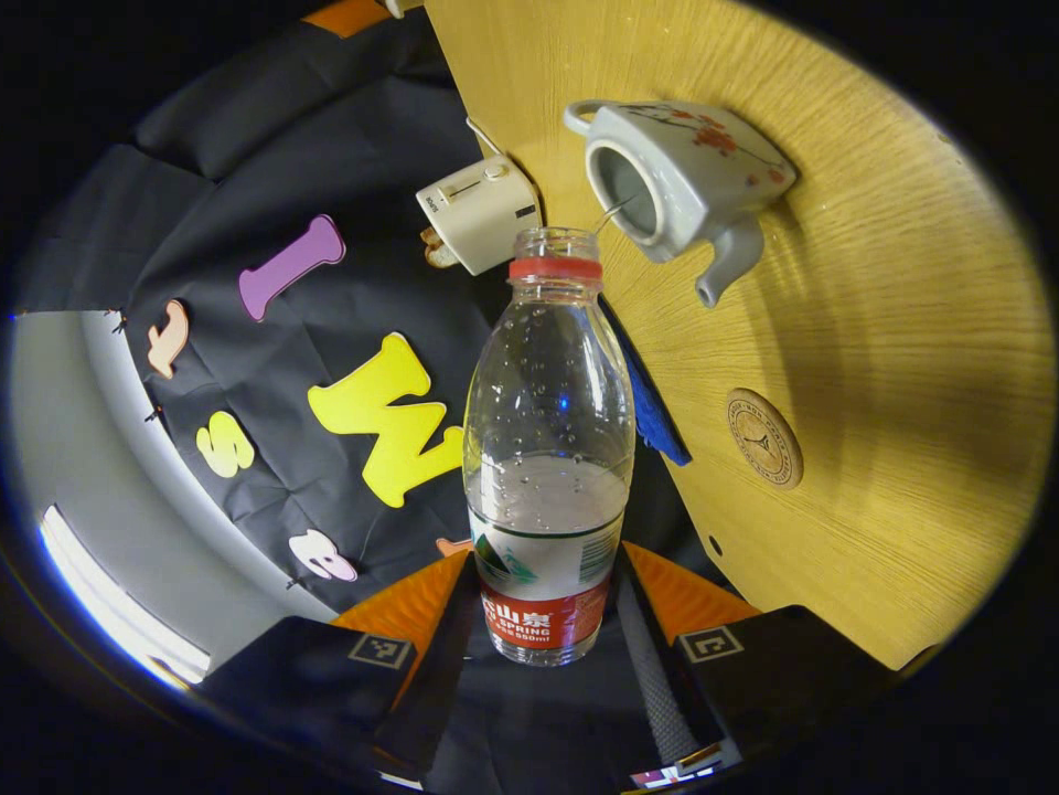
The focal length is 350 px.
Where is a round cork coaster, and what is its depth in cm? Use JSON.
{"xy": [763, 434], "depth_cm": 29.3}
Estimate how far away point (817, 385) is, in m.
0.190
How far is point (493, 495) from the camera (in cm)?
9.9
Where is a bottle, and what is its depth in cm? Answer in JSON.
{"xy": [547, 426], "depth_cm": 9.5}
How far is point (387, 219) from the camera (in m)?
0.561
